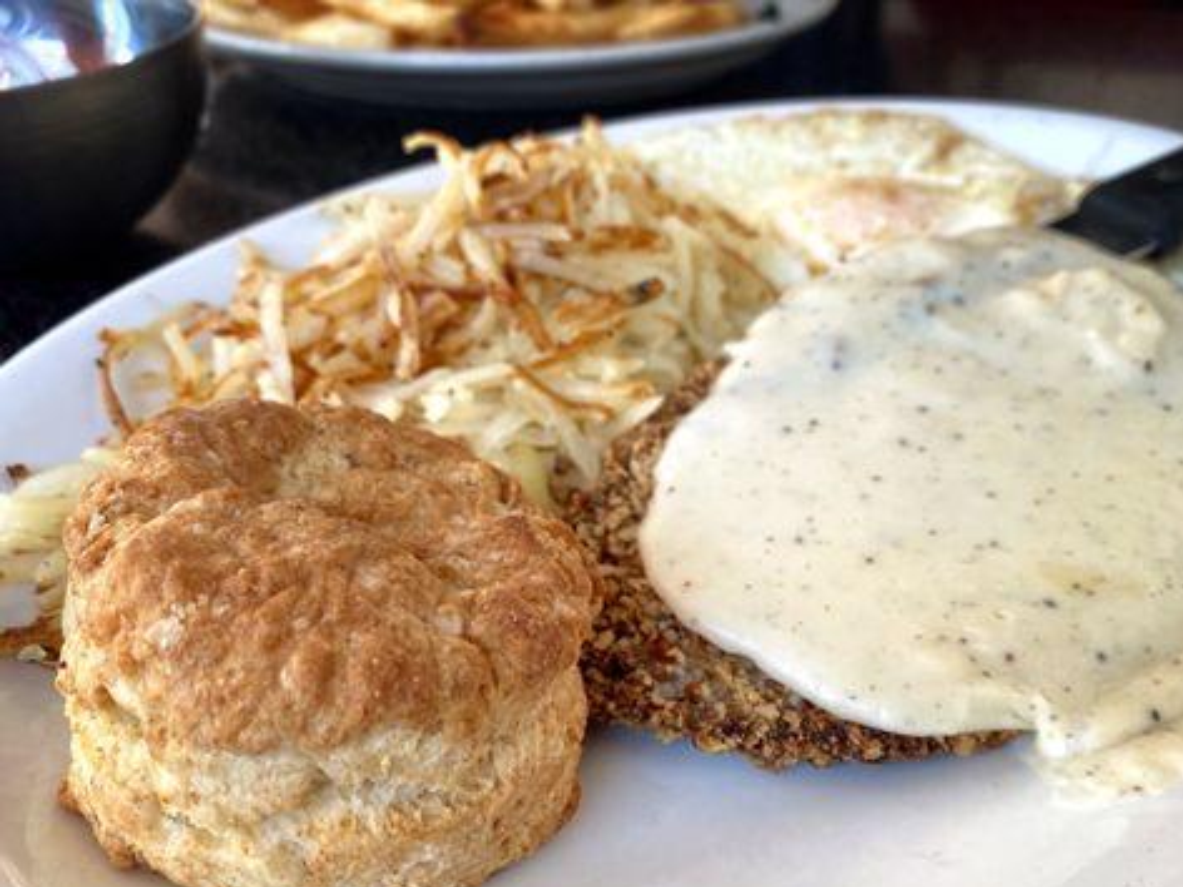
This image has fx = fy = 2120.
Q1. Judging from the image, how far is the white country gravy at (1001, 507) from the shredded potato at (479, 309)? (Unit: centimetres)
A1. They're about 11.1 centimetres apart.

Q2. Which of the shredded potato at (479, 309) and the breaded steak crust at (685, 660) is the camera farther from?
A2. The shredded potato is farther.

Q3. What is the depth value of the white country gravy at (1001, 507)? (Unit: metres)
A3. Around 0.320 metres.

